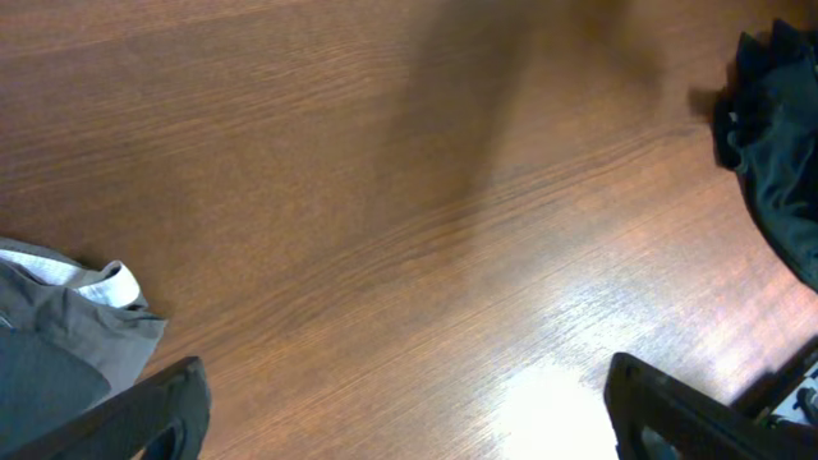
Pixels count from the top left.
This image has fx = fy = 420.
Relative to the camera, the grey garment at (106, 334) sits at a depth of 27.1 centimetres.
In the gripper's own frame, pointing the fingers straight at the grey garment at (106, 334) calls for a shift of 20.0 centimetres left and 10.8 centimetres down.
